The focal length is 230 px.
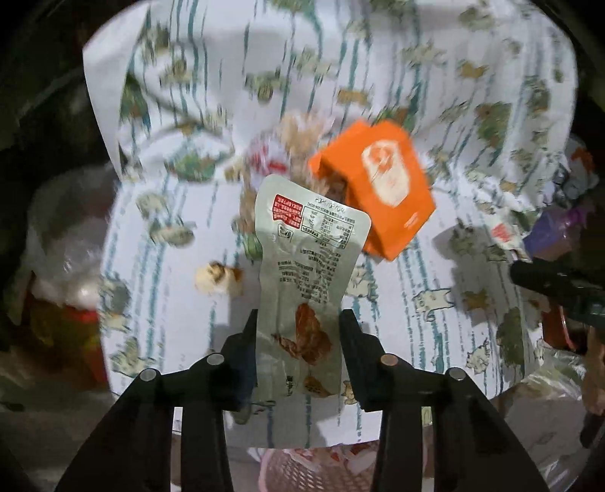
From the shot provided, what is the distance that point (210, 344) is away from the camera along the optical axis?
6.59 inches

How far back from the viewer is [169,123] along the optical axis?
21.0 centimetres

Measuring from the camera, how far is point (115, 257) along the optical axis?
182 millimetres

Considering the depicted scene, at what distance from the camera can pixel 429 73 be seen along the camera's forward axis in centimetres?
17.1

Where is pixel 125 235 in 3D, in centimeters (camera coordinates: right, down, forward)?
(-18.7, -1.3, 19.4)

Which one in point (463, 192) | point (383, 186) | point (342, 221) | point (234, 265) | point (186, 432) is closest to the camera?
point (186, 432)

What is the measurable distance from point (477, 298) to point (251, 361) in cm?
24.9

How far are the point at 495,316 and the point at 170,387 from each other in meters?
0.30

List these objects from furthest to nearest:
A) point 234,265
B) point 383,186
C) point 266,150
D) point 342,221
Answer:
1. point 234,265
2. point 383,186
3. point 266,150
4. point 342,221

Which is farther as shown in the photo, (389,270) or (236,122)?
(236,122)

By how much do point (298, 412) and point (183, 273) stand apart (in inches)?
6.13

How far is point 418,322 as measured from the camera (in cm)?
18.9

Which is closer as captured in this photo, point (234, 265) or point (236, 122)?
point (234, 265)

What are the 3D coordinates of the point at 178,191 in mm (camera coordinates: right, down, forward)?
(-140, -62, 231)

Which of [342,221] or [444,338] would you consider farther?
[444,338]

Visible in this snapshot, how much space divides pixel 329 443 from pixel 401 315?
12.9 centimetres

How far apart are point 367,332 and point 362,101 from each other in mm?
245

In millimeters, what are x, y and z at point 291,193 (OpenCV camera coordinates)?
(-5, -26, 113)

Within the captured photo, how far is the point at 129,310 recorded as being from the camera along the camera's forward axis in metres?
0.17

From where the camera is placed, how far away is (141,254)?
0.636 ft

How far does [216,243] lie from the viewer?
0.686 feet

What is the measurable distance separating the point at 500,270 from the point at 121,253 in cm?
44.8

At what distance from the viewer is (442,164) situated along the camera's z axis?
267 millimetres
